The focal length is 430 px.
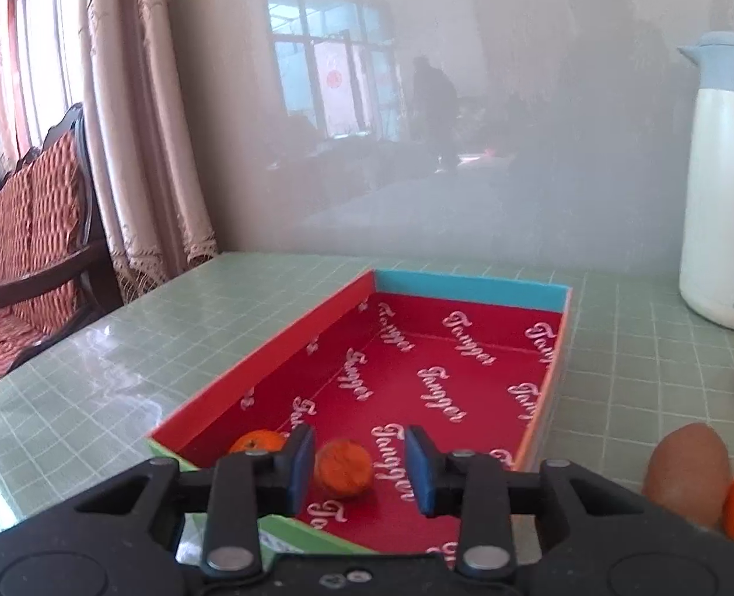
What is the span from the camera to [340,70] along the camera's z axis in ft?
1.74

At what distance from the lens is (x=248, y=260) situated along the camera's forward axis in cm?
64.5

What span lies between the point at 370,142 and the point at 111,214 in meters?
0.48

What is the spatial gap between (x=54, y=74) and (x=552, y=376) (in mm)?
1782

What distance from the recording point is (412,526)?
0.19 m

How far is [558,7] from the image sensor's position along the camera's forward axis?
36.1 centimetres

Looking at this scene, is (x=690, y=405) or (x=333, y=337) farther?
(x=333, y=337)

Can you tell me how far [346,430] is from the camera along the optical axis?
264 millimetres

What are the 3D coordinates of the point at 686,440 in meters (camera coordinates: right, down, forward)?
(0.144, 0.060, 0.148)

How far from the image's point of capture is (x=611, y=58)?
0.36 meters

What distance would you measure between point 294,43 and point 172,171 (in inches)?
11.82

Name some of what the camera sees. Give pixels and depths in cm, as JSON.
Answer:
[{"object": "green checked table", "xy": [79, 396], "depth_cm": 33.6}, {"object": "tangerine", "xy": [344, 467], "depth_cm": 20.5}, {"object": "brown kiwi", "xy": [688, 472], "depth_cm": 13.5}, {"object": "long red box", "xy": [487, 344], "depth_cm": 33.1}]

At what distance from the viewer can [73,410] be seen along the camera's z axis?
0.32m

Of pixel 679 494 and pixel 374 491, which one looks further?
pixel 374 491

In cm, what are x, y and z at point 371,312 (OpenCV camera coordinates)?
(0.4, 1.2, 36.3)

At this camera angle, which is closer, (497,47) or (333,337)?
(333,337)

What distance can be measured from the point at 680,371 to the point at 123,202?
0.79 metres

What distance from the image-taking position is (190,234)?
717 mm
